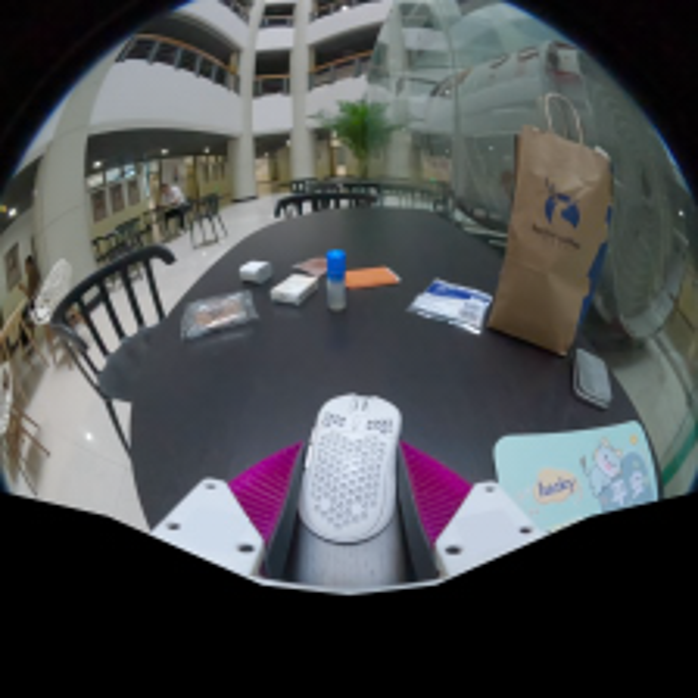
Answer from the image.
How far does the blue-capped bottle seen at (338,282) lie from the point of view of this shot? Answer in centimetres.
35.9 centimetres
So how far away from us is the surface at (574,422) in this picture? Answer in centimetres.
20.6 centimetres
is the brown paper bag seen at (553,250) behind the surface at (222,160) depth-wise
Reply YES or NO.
NO
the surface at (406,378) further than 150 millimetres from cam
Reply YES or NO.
YES
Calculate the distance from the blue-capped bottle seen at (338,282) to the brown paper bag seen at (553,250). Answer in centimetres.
28.1 centimetres
